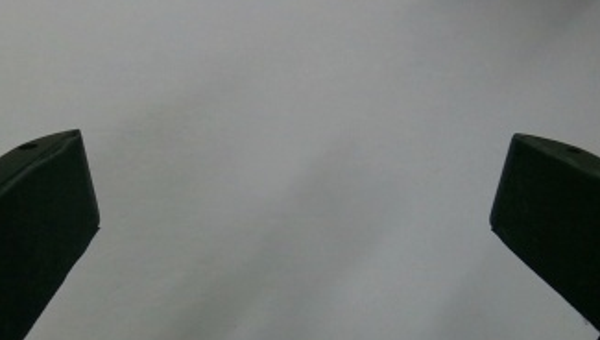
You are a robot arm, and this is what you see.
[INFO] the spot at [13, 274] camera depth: 6.2 cm.
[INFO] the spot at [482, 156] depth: 19.7 cm.
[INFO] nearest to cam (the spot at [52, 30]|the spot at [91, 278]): The spot at [91, 278].
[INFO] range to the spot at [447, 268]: 17.0 cm.
